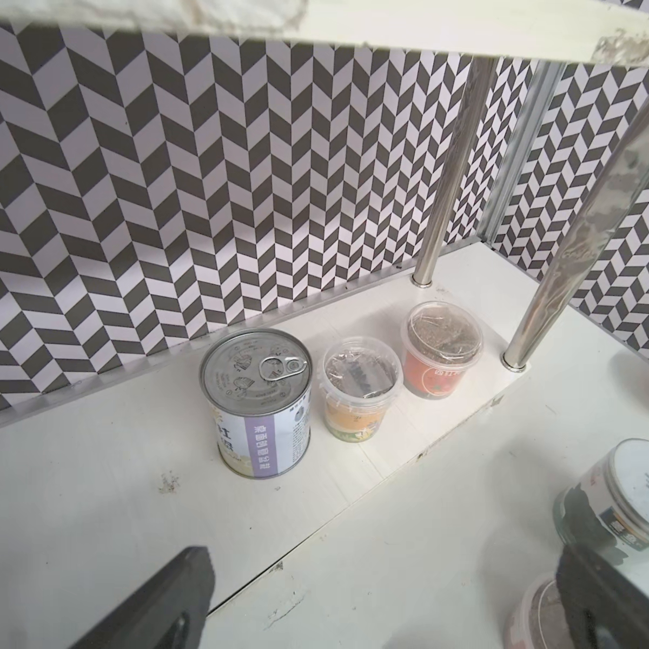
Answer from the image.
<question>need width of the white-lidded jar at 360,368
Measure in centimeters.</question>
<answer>6.1 centimeters</answer>
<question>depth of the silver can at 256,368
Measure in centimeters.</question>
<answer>25.1 centimeters</answer>
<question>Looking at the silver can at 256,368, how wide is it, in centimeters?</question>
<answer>6.2 centimeters</answer>
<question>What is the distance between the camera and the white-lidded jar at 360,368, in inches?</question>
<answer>11.5 inches</answer>
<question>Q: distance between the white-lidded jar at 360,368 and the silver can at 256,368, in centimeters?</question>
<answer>8.3 centimeters</answer>
